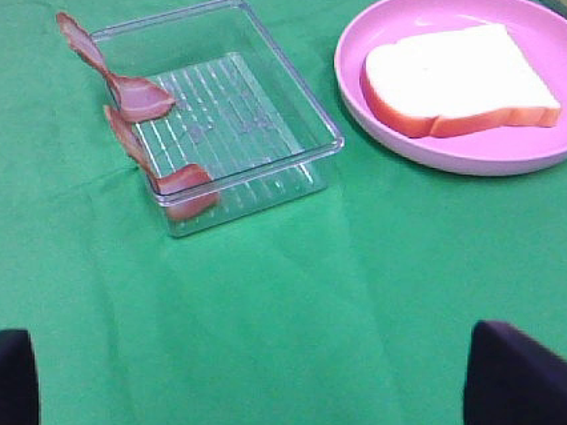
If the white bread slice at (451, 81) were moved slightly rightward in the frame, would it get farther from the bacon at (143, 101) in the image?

yes

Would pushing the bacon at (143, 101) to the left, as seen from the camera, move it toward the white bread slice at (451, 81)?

no

